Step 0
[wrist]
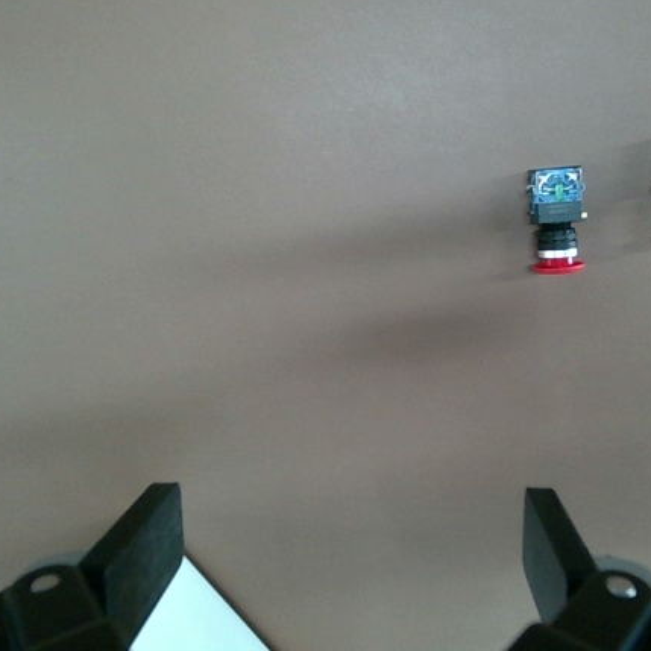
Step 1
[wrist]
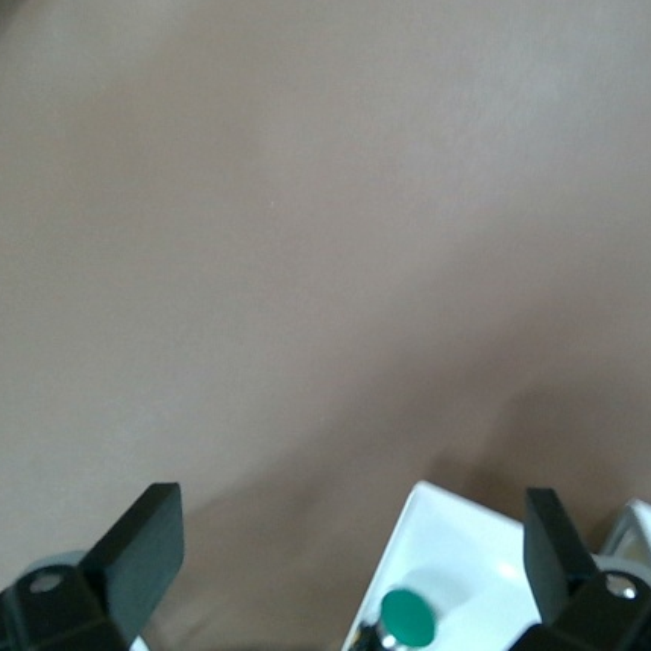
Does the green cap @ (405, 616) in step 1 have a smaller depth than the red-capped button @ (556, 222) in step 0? yes
